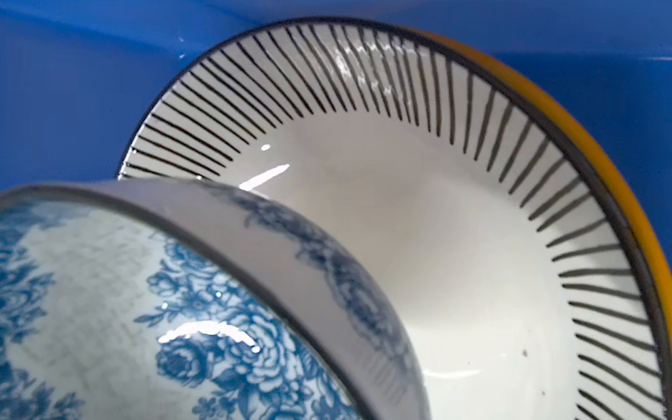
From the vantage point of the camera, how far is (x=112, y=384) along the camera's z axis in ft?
0.474

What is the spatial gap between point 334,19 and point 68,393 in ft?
0.383

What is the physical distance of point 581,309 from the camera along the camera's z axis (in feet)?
0.409

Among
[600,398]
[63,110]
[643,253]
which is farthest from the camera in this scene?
[63,110]

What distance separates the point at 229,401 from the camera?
15.0 centimetres

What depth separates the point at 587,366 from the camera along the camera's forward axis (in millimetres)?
127

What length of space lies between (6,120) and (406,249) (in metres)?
0.155

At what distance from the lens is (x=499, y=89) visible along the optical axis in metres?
0.111

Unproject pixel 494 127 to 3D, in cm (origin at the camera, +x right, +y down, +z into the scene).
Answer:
(4.2, -2.0, 12.2)

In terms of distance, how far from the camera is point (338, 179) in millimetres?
173

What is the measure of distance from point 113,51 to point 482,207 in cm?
17.5

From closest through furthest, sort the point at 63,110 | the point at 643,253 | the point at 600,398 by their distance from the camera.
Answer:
the point at 643,253 → the point at 600,398 → the point at 63,110

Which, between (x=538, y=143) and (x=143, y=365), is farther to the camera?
(x=143, y=365)

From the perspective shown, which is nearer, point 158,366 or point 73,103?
point 158,366

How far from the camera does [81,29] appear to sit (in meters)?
0.215

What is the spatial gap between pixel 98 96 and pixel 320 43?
12.7cm

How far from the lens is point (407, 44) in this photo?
12.3cm

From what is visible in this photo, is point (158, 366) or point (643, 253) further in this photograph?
point (158, 366)

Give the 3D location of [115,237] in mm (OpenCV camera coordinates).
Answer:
(-52, 6, 128)

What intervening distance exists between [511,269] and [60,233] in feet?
0.386

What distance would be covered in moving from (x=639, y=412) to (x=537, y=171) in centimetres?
6.2

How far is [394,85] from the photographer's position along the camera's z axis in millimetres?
140

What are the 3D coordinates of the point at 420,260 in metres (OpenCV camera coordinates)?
(0.030, 0.016, 0.161)
